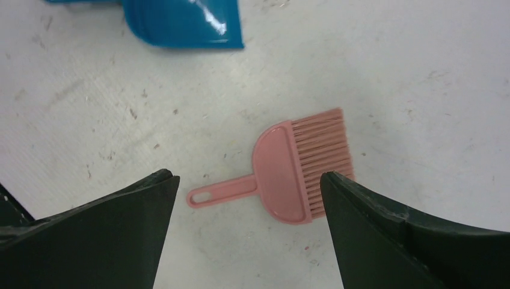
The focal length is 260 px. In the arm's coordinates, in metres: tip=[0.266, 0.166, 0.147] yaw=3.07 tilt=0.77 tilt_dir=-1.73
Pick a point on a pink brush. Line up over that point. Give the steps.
Pink brush: at (302, 147)
Going straight down, the gripper lands at: (239, 147)
Gap right in the image: about 0.071 m
Gap up in the image: about -0.002 m
Image right, in the arm's axes = (cos(yaw), sin(yaw)) = (cos(3.07), sin(3.07)) = (-0.997, 0.072)
Image up, in the arm's axes = (-sin(yaw), cos(yaw)) = (-0.072, -0.997)
Move = gap right * image right + gap up * image up = 0.071 * (-0.997, 0.072) + (-0.002) * (-0.072, -0.997) = (-0.071, 0.007) m
New position = tip + move = (0.266, 0.166) + (-0.071, 0.007) = (0.195, 0.173) m
Distance to move = sqrt((-0.071)^2 + 0.007^2) = 0.071 m
Already lined up (within 0.02 m)? 0.071 >= 0.02, so no
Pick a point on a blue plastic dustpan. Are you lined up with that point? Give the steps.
Blue plastic dustpan: at (172, 23)
Going straight down, the gripper lands at: (239, 147)
Gap right in the image: about -0.069 m
Gap up in the image: about 0.130 m
Image right, in the arm's axes = (cos(yaw), sin(yaw)) = (cos(3.07), sin(3.07)) = (-0.997, 0.072)
Image up, in the arm's axes = (-sin(yaw), cos(yaw)) = (-0.072, -0.997)
Move = gap right * image right + gap up * image up = -0.069 * (-0.997, 0.072) + 0.130 * (-0.072, -0.997) = (0.059, -0.135) m
New position = tip + move = (0.266, 0.166) + (0.059, -0.135) = (0.325, 0.031) m
Distance to move = sqrt(0.059^2 + (-0.135)^2) = 0.147 m
Lined up (within 0.02 m)? 0.147 >= 0.02, so no
